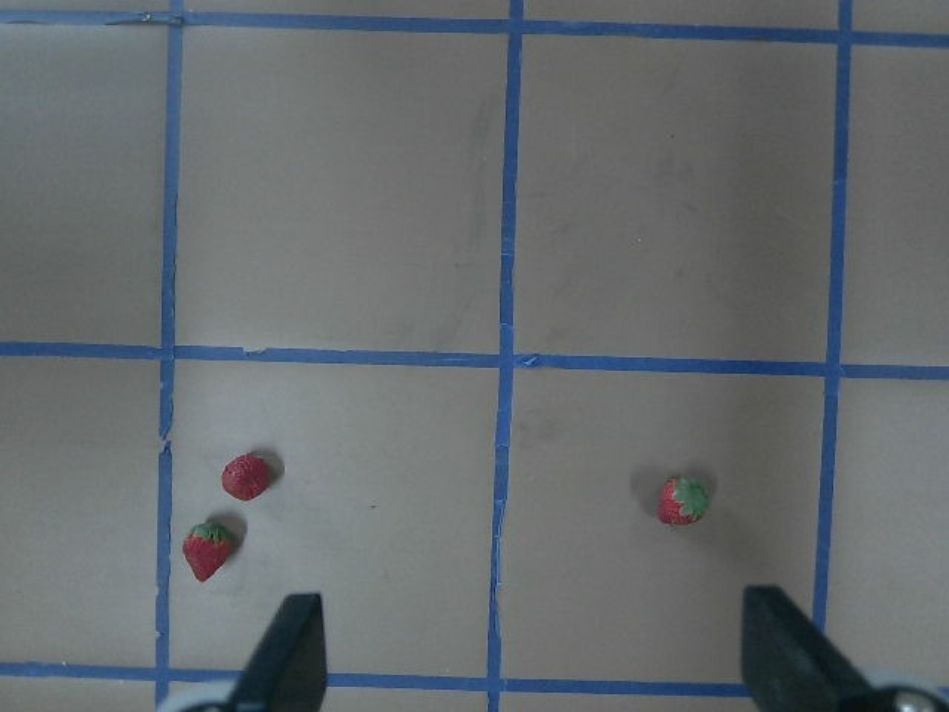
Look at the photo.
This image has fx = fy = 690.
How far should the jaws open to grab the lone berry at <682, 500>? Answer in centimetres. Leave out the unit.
3.5
